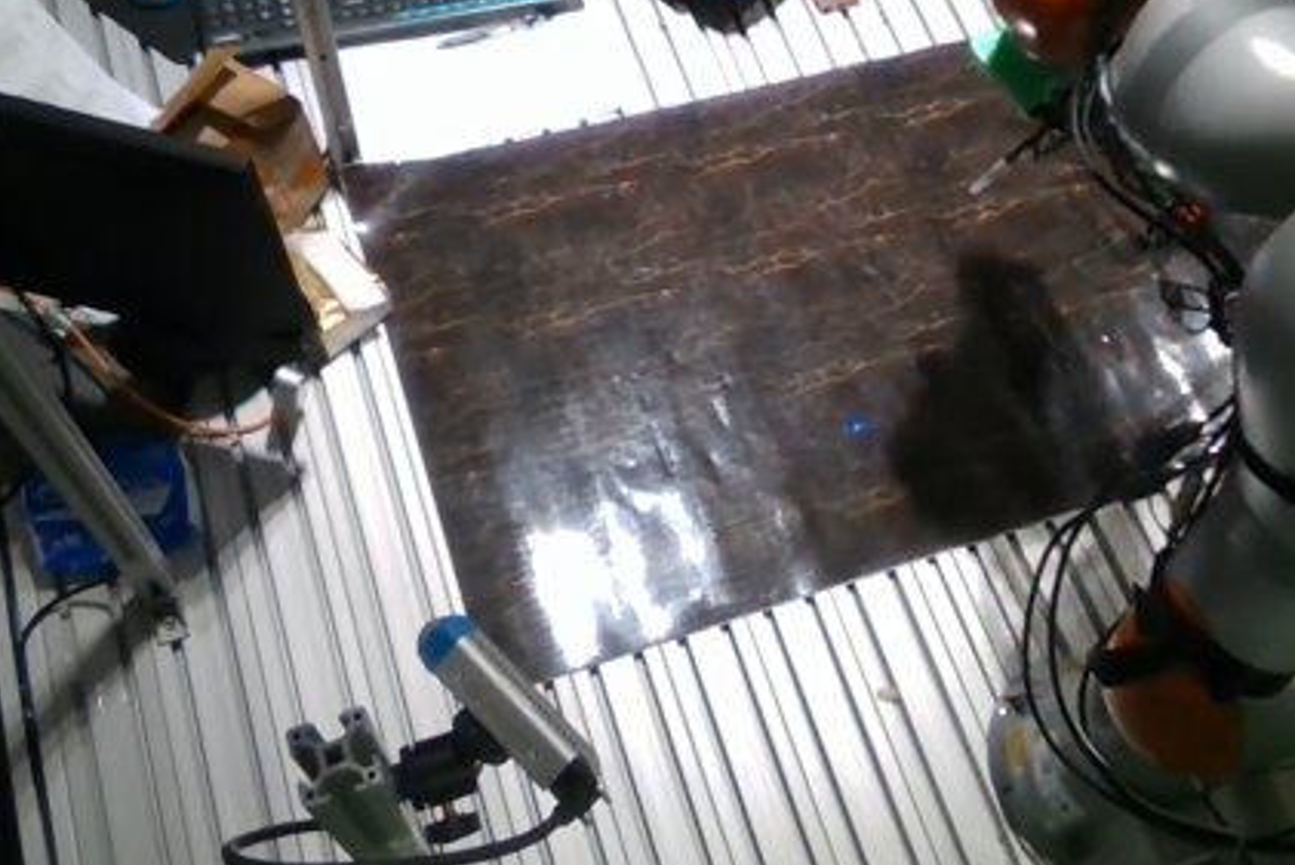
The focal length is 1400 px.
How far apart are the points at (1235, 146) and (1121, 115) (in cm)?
9.6
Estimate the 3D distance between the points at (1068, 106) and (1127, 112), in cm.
35.5
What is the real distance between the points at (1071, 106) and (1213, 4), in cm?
38.9
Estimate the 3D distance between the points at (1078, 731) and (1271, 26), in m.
0.61
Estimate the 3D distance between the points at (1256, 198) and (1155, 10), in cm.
13.7
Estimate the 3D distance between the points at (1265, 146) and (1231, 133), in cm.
2.1
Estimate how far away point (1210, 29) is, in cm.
84.9
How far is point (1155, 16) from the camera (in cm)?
88.1
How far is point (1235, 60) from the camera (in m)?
0.83
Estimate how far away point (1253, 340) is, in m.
0.75
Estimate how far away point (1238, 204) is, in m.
0.86
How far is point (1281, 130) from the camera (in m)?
0.82
